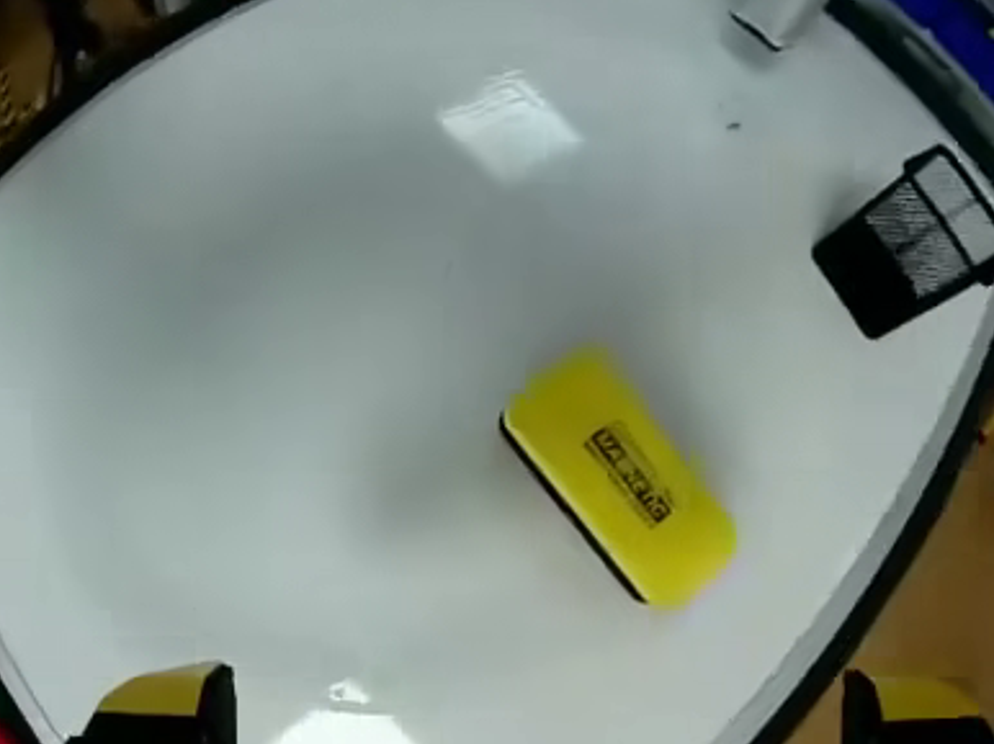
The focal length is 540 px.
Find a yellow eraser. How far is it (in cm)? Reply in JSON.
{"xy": [585, 431], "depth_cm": 21.9}
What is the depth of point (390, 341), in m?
0.24
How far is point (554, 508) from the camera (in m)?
0.24
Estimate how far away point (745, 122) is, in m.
0.32
